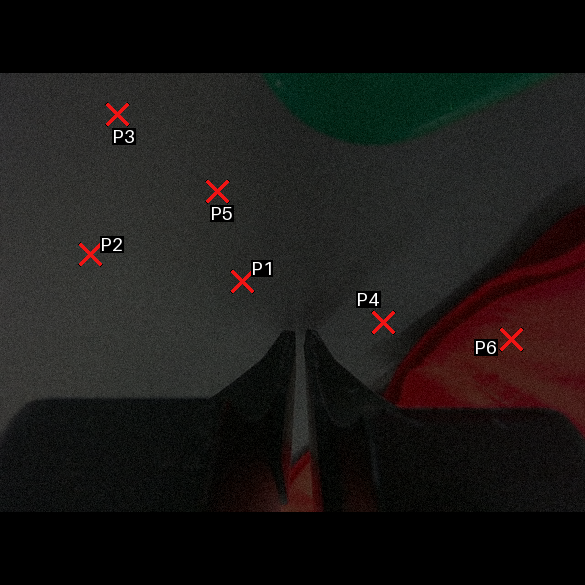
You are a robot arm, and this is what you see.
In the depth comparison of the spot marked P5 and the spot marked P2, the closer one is the spot marked P5.
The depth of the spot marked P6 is 140 millimetres.
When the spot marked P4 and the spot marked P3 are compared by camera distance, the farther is the spot marked P4.
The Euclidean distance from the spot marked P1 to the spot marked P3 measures 71 millimetres.
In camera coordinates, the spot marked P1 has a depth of 145 millimetres.
